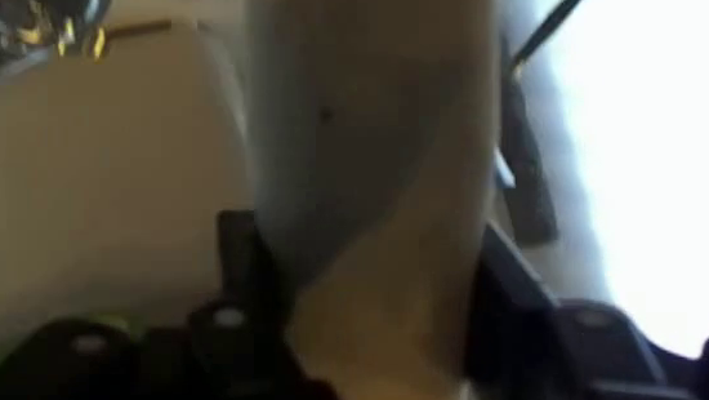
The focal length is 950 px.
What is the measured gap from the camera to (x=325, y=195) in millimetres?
142

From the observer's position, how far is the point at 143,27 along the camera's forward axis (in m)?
0.62

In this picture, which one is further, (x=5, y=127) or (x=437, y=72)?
(x=5, y=127)

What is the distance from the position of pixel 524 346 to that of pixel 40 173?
0.51 meters

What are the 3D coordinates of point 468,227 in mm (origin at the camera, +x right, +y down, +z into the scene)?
(17, 4, 148)

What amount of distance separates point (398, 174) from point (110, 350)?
0.166 ft

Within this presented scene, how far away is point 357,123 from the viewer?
0.456 feet

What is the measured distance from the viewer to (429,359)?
0.491ft

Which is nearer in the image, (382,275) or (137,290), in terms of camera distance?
(382,275)

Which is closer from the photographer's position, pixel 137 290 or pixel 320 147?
pixel 320 147

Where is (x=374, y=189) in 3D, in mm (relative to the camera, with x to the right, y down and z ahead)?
(3, -2, 141)

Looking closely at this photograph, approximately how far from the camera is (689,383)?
130 millimetres

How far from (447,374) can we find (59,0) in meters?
0.26

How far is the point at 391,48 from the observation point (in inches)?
5.38

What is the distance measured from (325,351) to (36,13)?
25.9 cm

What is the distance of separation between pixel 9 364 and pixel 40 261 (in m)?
0.50

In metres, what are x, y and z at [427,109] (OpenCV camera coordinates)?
(0.010, -0.013, 0.140)

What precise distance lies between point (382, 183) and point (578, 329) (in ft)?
0.11

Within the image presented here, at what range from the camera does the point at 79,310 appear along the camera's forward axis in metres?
0.57

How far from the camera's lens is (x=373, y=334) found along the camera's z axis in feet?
0.48

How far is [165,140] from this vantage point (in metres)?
0.60
